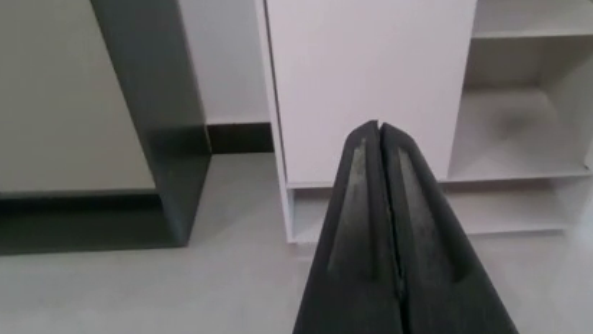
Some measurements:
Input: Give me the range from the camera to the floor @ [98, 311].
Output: 76.1 centimeters
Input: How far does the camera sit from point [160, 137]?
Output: 74.9 centimeters
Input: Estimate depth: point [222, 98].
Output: 96.9 centimeters
